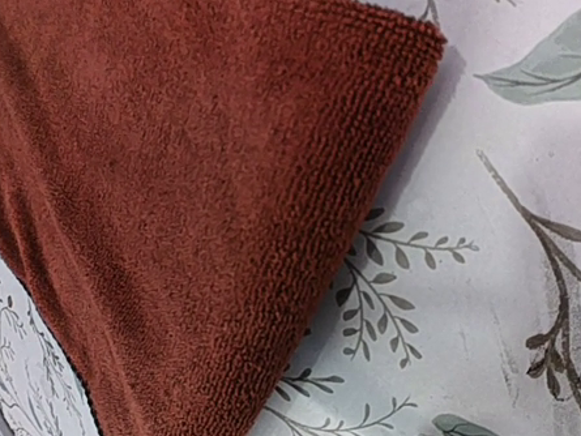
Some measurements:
point (45, 136) distance to camera: 15.6 cm
point (298, 428) range from camera: 11.0 cm
Euclidean distance point (405, 392) to point (316, 170): 5.2 cm
direct distance point (45, 136)–point (569, 201): 17.3 cm
